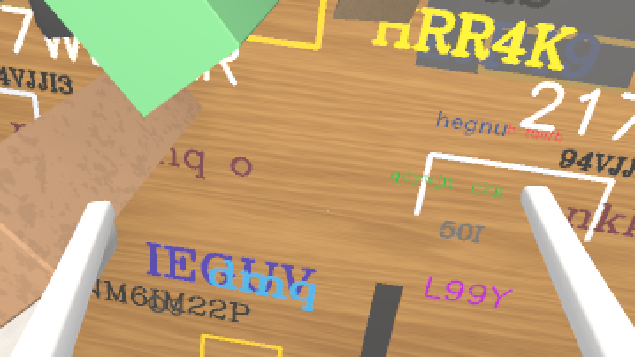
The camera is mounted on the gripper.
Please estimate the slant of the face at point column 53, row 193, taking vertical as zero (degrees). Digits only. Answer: 0
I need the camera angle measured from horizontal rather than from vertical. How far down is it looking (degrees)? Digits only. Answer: 61
